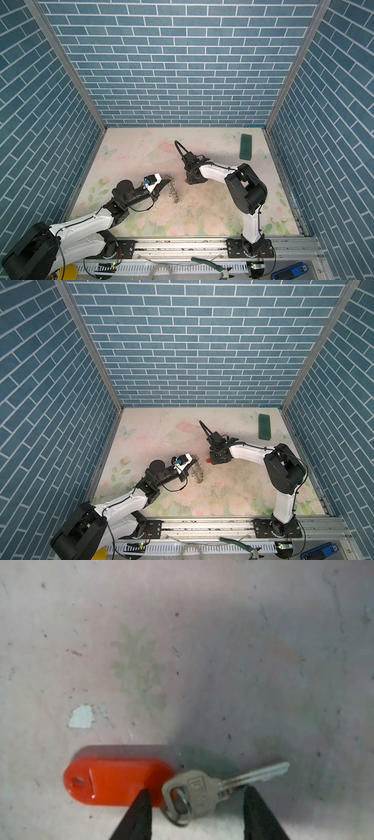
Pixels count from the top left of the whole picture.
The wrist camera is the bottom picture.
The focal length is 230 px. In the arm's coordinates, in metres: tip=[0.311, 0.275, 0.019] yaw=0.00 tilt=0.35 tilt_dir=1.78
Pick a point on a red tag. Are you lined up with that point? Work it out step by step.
Red tag: at (118, 778)
Where the gripper would land: (193, 800)
Error right in the picture ≈ -0.032 m
Error up in the picture ≈ 0.008 m
Picture right, in the arm's axes = (cos(yaw), sin(yaw)) = (cos(0.00), sin(0.00)) = (1.000, 0.000)
Picture up, in the arm's axes = (-sin(yaw), cos(yaw)) = (0.000, 1.000)
Move = error right × picture right + error up × picture up = -0.032 × (1.000, 0.000) + 0.008 × (0.000, 1.000) = (-0.032, 0.008) m
Target = tip + move = (0.311, 0.275) + (-0.032, 0.008) = (0.279, 0.283) m
Length of the move = √((-0.032)² + 0.008²) = 0.033 m
Lined up (within 0.02 m)? 0.033 ≥ 0.02, so no
